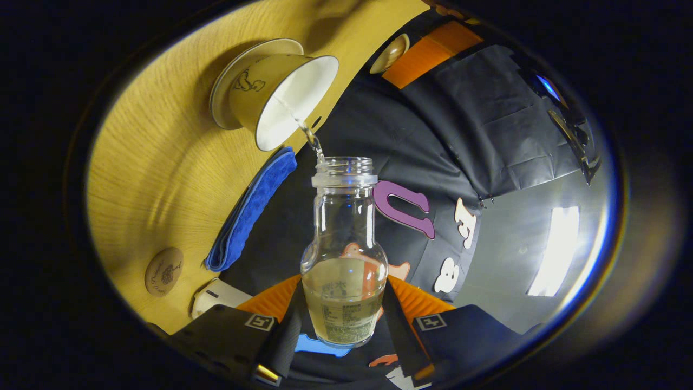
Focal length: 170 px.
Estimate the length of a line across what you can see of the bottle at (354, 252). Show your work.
True span ≈ 5.3 cm
Edge pixels: (303, 252), (384, 252)
Apparent span = 384 − 303 = 81 px
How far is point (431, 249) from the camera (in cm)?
76.8
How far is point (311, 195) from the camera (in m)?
0.62
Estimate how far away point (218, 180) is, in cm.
19.6
